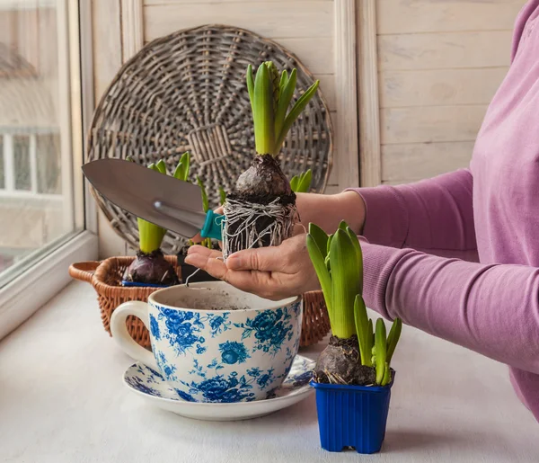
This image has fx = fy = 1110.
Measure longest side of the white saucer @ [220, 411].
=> approx. 19 cm
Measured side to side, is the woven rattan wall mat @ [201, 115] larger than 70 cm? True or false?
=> false
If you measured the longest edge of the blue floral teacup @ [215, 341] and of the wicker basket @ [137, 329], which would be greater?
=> the wicker basket
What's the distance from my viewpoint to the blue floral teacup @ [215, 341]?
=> approx. 110 cm
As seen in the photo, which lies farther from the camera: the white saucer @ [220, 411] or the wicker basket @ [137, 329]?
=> the wicker basket
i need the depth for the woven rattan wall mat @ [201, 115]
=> approx. 193 cm
